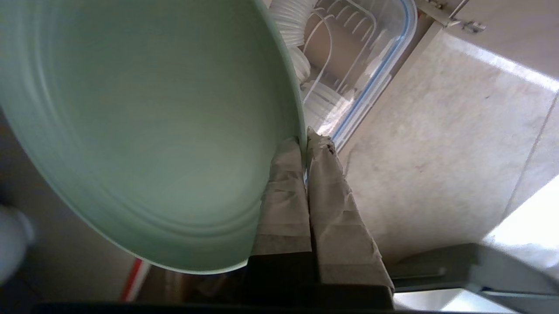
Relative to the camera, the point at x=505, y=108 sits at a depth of 530 mm.
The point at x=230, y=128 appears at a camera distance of 167 mm.
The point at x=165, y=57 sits 159 mm from the camera.
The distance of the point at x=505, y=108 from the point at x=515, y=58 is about 116 mm.
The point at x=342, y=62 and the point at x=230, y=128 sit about 238 mm from each other.
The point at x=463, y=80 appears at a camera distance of 544 mm.
